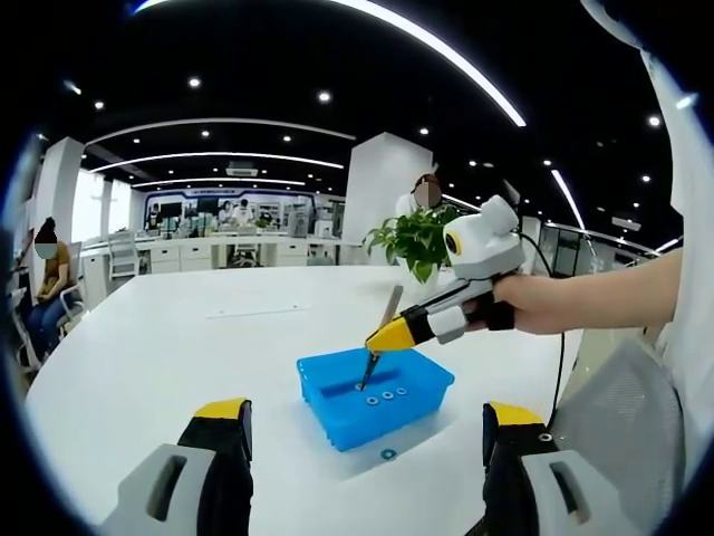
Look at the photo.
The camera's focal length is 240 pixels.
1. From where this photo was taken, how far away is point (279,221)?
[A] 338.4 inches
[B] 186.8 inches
B
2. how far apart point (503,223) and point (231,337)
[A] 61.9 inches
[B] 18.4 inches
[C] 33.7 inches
B
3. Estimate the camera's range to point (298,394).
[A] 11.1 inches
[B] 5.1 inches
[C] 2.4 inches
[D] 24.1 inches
A
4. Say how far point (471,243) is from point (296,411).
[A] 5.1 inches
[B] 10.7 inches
B
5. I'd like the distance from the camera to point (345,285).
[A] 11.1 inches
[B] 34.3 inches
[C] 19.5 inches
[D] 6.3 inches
B
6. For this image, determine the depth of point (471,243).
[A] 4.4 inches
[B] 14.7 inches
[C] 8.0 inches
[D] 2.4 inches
C
